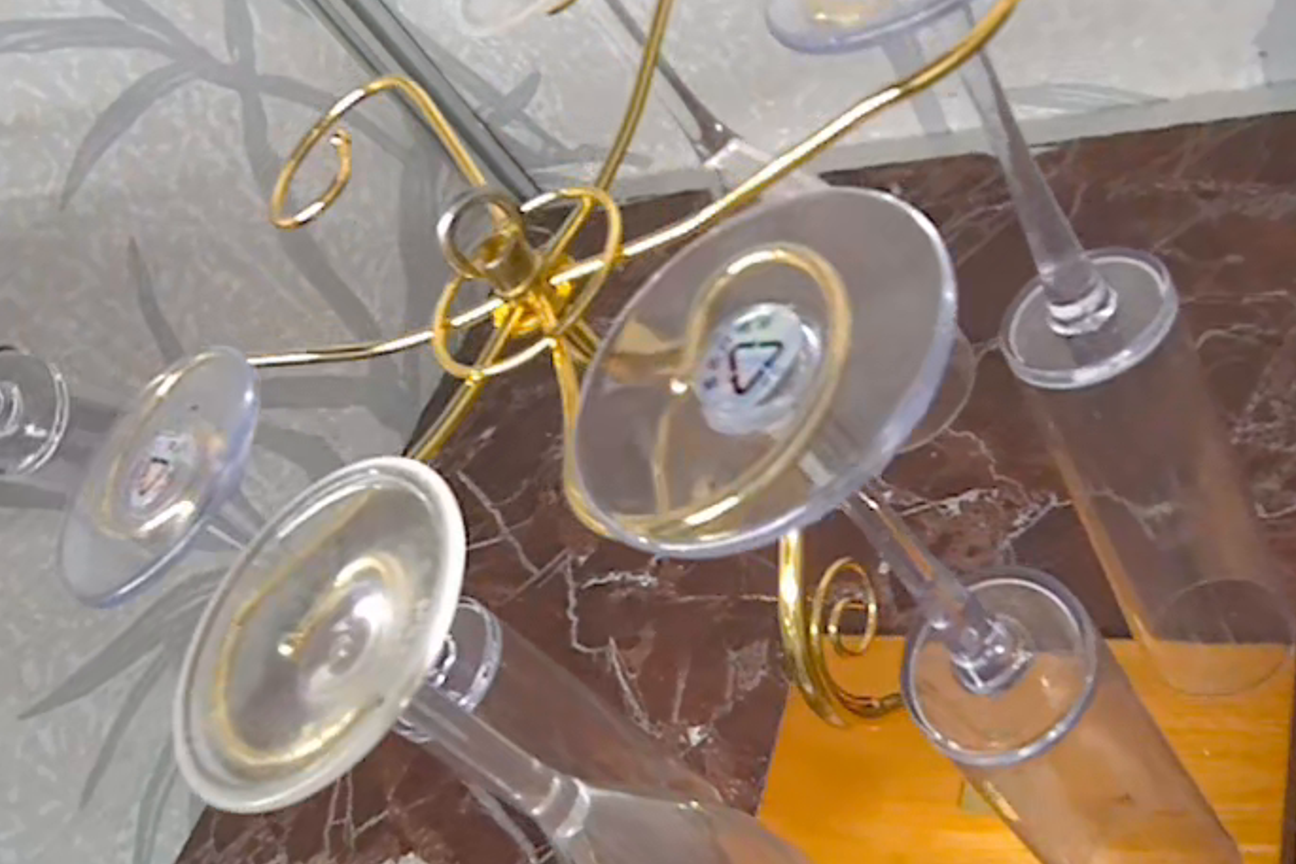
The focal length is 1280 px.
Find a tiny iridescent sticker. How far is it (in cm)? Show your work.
Location: (767, 345)
Endpoints: (729, 433), (780, 303)
Span in the image = √((780 − 729)² + (433 − 303)²) = 140 px
Real span ≈ 2.4 cm
Distance = focal length × real span ÷ span in the image = 1280 × 2.4 ÷ 140 = 21.9 cm
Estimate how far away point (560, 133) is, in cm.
100.1
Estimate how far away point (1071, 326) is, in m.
0.332
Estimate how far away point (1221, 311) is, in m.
0.589
